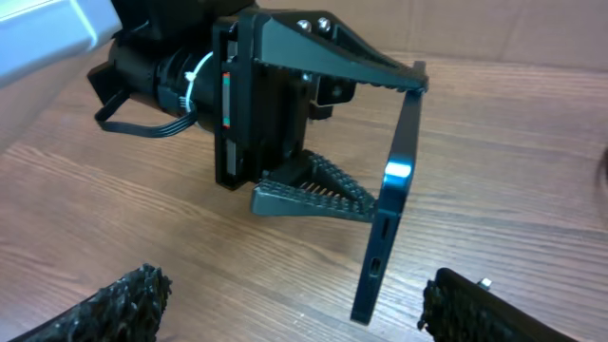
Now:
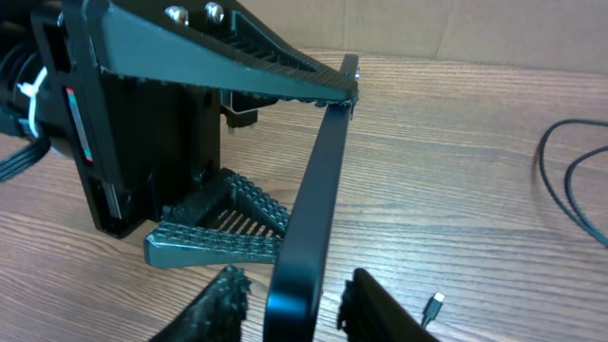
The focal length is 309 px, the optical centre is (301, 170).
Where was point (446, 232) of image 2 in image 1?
[499, 225]
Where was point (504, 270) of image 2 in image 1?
[556, 265]
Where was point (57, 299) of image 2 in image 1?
[154, 249]
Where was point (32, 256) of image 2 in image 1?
[136, 214]
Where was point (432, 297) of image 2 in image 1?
[480, 282]
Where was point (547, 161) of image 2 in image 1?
out of view
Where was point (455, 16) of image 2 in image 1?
[524, 19]
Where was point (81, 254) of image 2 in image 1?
[172, 215]
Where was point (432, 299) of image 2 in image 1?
[480, 283]
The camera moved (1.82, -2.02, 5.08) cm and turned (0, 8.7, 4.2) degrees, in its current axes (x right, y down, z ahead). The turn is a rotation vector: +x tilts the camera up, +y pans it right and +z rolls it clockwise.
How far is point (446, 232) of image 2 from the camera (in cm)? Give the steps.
Same point in image 1: (499, 225)
Lens distortion: small
With the camera's turn undone = (499, 225) rotated by (0, -8.7, -4.2) degrees = (441, 209)
Parallax in y = 209 - 232 = -23 px
Pixels from centre = 209 - 170 = 39 px
Depth = (focal length × move down - pixels from centre × move ahead) / parallax = (309 × (-2.02) - 39 × 5.08) / (-23) = (-624.18 - 198.12) / (-23) = -822.3 / (-23) = 35.8 cm
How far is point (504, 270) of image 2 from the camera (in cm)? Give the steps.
Same point in image 1: (556, 265)
Lens distortion: small
With the camera's turn undone = (556, 265) rotated by (0, -8.7, -4.2) degrees = (491, 240)
Parallax in y = 240 - 270 = -30 px
Pixels from centre = 240 - 170 = 70 px
Depth = (focal length × move down - pixels from centre × move ahead) / parallax = (309 × (-2.02) - 70 × 5.08) / (-30) = (-624.18 - 355.6) / (-30) = -979.78 / (-30) = 32.7 cm
